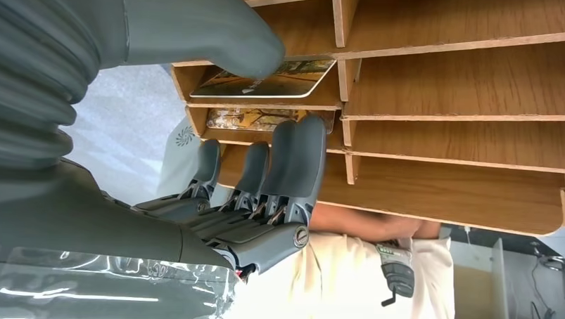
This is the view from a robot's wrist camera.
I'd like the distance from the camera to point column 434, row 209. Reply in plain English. The depth is 163 millimeters.
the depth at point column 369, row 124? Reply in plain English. The depth is 161 millimeters.
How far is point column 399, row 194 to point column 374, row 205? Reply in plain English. That's roughly 15 millimeters.
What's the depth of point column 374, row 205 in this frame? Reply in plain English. Roughly 173 millimeters from the viewpoint.
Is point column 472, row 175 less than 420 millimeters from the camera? Yes.
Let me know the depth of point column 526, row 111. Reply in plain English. The camera is 115 millimeters from point column 526, row 111.
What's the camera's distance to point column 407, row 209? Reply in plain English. I'd estimate 167 millimeters.
